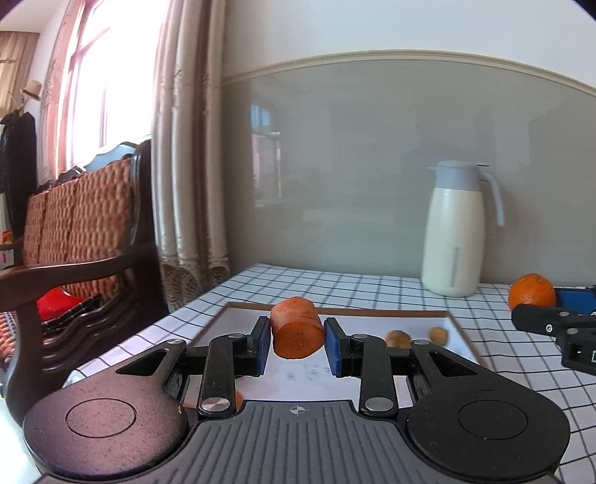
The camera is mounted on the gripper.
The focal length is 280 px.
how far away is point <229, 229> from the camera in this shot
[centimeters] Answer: 81.7 centimeters
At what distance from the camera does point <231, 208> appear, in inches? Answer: 31.5 inches
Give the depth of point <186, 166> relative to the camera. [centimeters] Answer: 66.2 centimeters
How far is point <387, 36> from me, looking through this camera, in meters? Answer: 0.529 meters
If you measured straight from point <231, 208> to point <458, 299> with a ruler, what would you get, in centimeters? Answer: 64.7 centimeters
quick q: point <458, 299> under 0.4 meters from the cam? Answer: no
